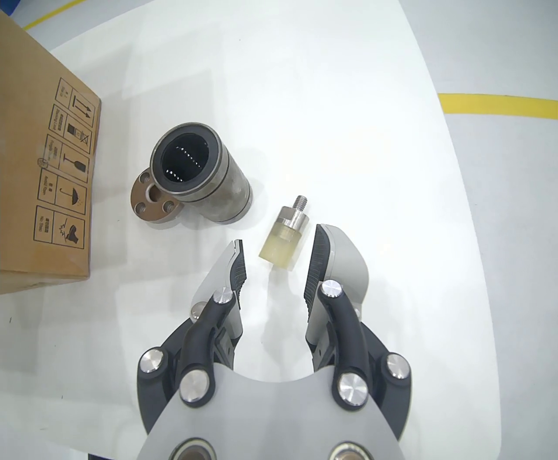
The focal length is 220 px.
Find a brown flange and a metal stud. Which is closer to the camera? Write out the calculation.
Brown flange: at (150, 201), depth ≈ 19.5 cm
Metal stud: at (286, 231), depth ≈ 16.9 cm
Comparison: 16.9 < 19.5
Closer to the camera: metal stud
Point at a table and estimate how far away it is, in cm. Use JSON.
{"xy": [349, 130], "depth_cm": 19.7}
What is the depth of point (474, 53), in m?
0.843
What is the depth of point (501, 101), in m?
0.758
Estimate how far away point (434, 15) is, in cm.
91.9
